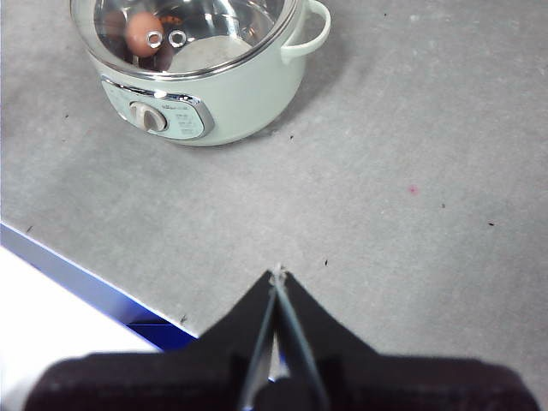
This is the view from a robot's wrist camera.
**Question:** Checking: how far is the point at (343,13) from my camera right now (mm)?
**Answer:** 550

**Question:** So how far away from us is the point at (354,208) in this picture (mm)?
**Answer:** 438

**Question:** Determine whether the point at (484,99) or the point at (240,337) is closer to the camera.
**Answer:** point at (240,337)

